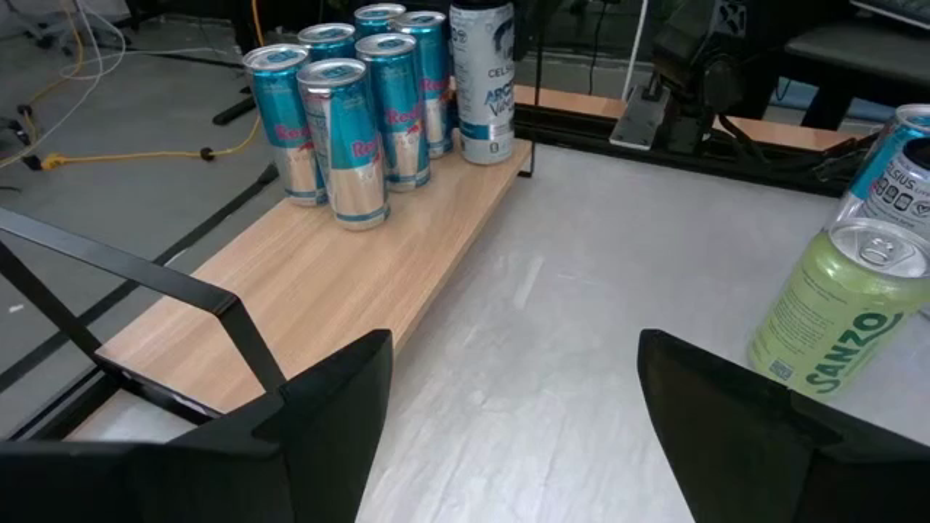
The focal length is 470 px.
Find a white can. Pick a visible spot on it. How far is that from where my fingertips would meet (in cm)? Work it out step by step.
Where the fingertips would meet: pixel (512, 348), depth ≈ 11.0 cm
White can: pixel (483, 23), depth ≈ 39.6 cm
Forward = object depth - fingertip depth = 39.6 - 11.0 = 28.6 cm
Right of the fingertips ≈ 0.2 cm
Down from the fingertips ≈ -22.4 cm
Straight-line distance = √(forward² + right² + down²) = √(28.6² + 0.2² + (-22.4)²) = 36.3 cm
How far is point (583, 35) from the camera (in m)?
3.44
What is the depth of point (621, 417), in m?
0.33
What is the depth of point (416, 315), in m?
0.34
